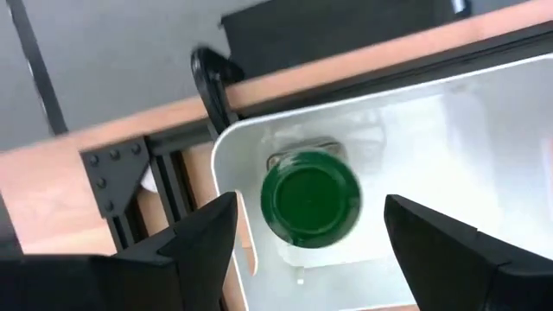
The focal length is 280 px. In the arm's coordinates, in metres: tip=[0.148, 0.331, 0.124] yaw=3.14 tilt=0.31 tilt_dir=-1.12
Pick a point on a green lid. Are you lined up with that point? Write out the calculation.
Green lid: at (309, 190)
Where the gripper would land: (306, 199)
Error right in the picture ≈ 0.001 m
Error up in the picture ≈ 0.004 m
Picture right, in the arm's axes = (cos(yaw), sin(yaw)) = (cos(3.14), sin(3.14)) = (-1.000, 0.002)
Picture up, in the arm's axes = (-sin(yaw), cos(yaw)) = (-0.002, -1.000)
Move = error right * picture right + error up * picture up = 0.001 * (-1.000, 0.002) + 0.004 * (-0.002, -1.000) = (-0.001, -0.004) m
Target = tip + move = (0.148, 0.331) + (-0.001, -0.004) = (0.147, 0.327) m
Length of the move = sqrt((-0.001)^2 + (-0.004)^2) = 0.004 m
Lined up (within 0.02 m)? 0.004 < 0.02, so yes
